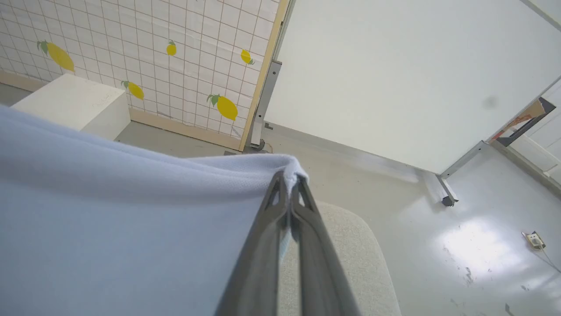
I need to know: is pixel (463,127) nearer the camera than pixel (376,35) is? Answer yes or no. no
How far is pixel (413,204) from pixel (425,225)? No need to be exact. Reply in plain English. That's roughly 125 millimeters.
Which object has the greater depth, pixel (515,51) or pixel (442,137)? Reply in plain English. Pixel (442,137) is more distant.
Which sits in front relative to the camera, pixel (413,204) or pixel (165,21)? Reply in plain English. Pixel (165,21) is nearer the lens.
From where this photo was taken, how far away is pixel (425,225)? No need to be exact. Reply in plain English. Somewhere near 1105 millimeters.
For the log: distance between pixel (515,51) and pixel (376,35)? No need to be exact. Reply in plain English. About 585 millimeters, straight-line.
